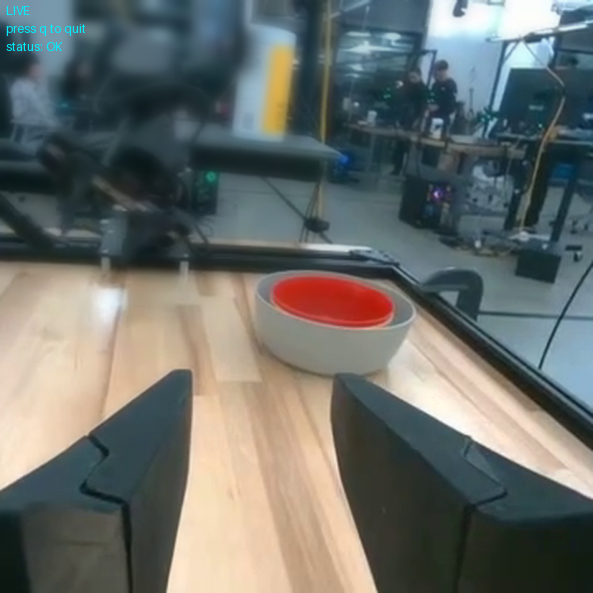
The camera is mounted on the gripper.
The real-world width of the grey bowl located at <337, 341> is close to 14.6 centimetres.
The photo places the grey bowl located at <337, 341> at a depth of 48.0 centimetres.
